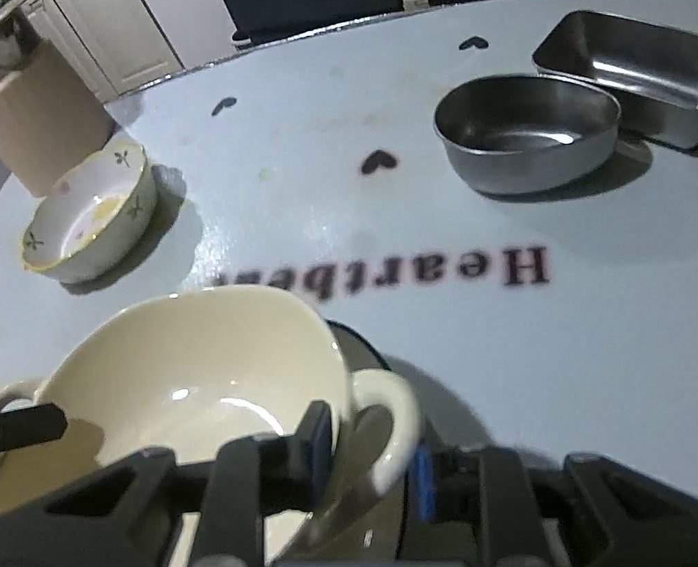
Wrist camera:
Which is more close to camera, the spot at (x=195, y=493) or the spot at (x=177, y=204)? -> the spot at (x=195, y=493)
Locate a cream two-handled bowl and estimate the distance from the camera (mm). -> (x=191, y=367), 221 millimeters
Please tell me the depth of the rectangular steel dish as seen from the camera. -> approx. 339 millimeters
